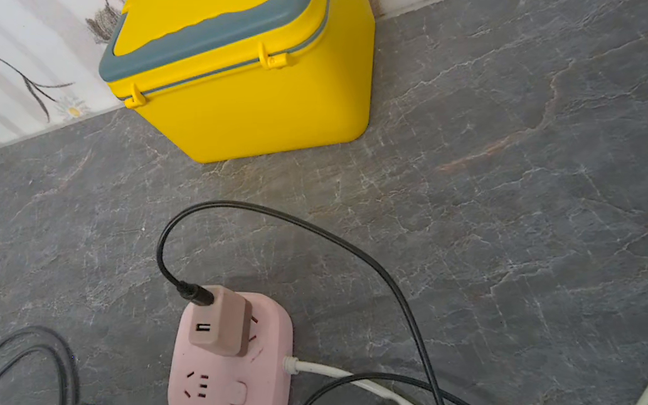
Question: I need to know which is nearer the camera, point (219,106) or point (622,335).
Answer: Point (622,335)

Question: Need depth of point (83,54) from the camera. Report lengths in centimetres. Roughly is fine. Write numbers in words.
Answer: Fifty-five centimetres

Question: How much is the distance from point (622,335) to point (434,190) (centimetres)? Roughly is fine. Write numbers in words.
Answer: Thirteen centimetres

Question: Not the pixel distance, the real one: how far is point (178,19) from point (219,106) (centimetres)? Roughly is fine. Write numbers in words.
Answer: Eight centimetres

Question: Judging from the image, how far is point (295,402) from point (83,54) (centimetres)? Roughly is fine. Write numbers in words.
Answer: Fifty-two centimetres

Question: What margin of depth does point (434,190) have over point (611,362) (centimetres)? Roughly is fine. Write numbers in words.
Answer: Eight centimetres

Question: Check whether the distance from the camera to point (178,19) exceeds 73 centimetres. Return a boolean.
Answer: False

